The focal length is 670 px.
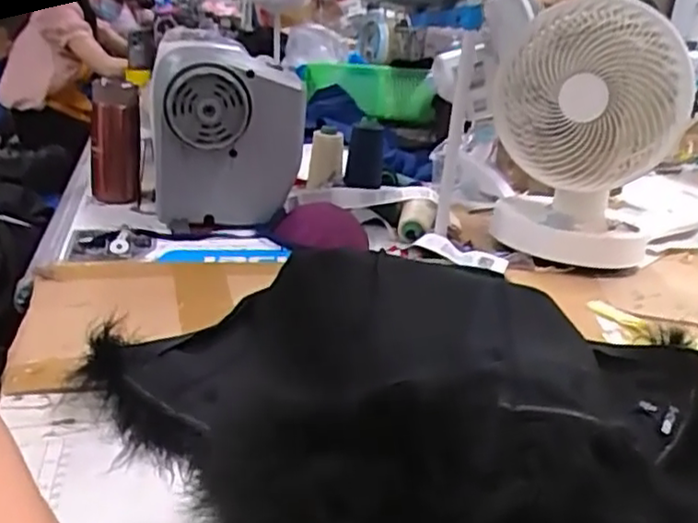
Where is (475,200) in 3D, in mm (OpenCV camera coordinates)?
(205, -99, 1080)

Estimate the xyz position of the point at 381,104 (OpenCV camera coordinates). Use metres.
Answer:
(0.089, -0.427, 1.811)

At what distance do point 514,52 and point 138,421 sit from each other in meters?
0.55

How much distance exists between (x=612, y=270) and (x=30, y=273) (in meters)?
0.66

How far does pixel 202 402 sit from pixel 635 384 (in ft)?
1.10

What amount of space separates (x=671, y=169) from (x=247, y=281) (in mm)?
1045

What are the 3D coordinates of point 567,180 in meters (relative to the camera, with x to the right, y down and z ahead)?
(0.270, -0.100, 0.821)

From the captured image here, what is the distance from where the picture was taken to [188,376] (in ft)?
1.72

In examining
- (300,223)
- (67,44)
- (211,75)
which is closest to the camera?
(211,75)

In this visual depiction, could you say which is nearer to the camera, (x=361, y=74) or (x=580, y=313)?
(x=580, y=313)

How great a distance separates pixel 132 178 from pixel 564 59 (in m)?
0.61

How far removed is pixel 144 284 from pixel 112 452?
0.891ft

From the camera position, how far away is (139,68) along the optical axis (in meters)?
1.99

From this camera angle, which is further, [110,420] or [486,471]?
[110,420]

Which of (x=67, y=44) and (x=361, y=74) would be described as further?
(x=67, y=44)

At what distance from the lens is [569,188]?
813mm

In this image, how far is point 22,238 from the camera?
3.877 ft

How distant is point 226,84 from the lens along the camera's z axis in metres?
0.82

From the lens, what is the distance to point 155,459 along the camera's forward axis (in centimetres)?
45.3

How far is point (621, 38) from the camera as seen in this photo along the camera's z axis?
70.8 centimetres

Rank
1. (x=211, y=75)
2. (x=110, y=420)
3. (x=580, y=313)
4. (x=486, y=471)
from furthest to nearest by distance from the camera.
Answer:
(x=211, y=75) > (x=580, y=313) > (x=110, y=420) > (x=486, y=471)

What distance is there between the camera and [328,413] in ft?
1.20

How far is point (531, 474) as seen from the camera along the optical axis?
1.020ft
